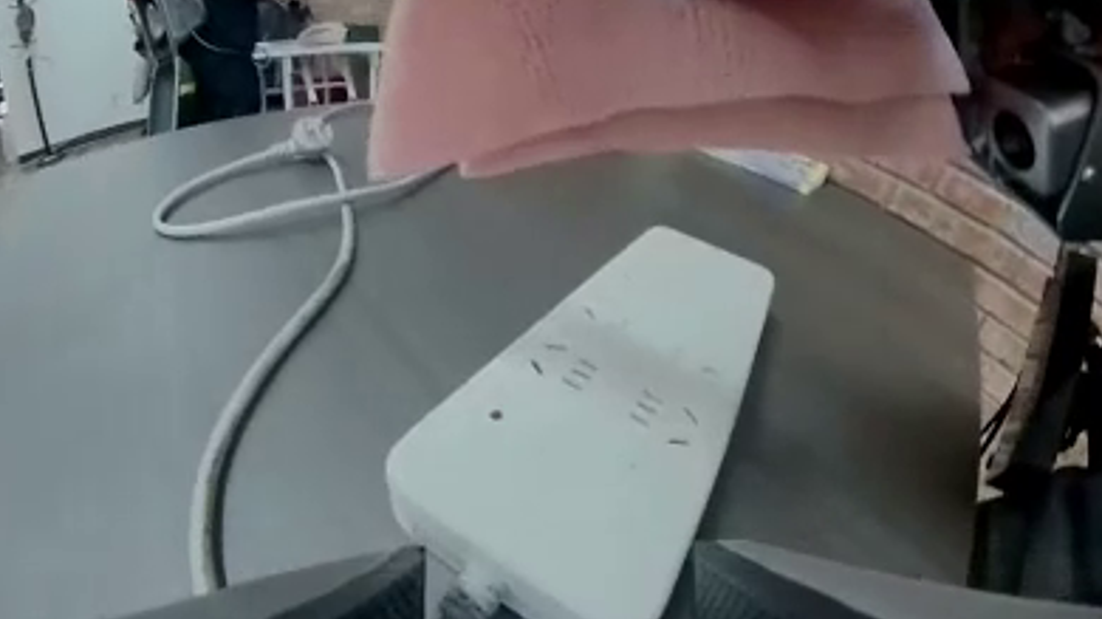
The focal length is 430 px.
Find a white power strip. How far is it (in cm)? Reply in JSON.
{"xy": [563, 481], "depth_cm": 11.4}
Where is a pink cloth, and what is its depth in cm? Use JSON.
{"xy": [532, 49], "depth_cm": 9.3}
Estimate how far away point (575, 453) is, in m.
0.12
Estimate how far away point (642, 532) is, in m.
0.11
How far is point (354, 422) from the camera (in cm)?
15.2
